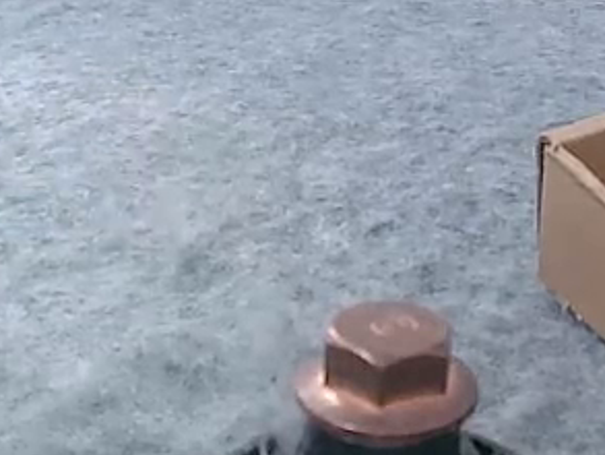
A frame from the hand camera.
Of point [579, 243] and point [521, 294], the one nearer the lens is point [579, 243].
The distance from the camera to point [124, 232] minus the distance to point [556, 329] comes out to 2.9 in.
Between point [215, 441] and point [228, 325], the nearer to the camera turns out to be point [215, 441].
Point [151, 19] lies at roughly 18.5 in from the camera.
Measured point to point, point [579, 243] and point [521, 294] are 1.4 in apart.
